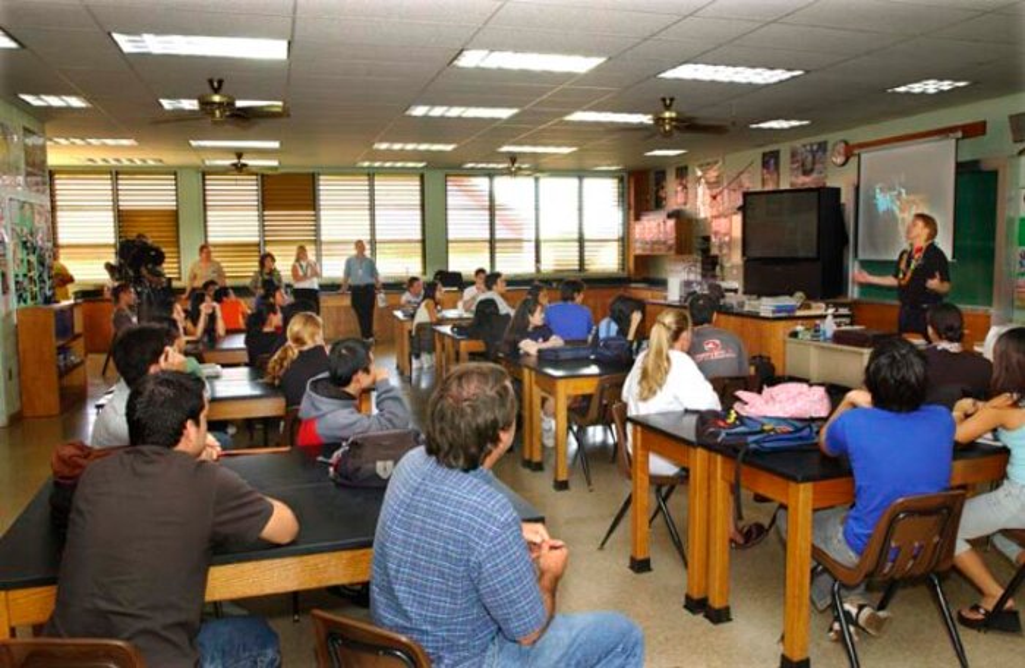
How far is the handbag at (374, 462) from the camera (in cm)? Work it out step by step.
Edge pixels: (332, 454), (417, 446)
Actual size ≈ 27.0 cm
Size in the image = √((417 − 332)² + (454 − 446)²) = 85 px
Focal length ≈ 830 px
Depth = focal length × actual size / size in the image = 830 × 27.0 / 85 = 263.6 cm
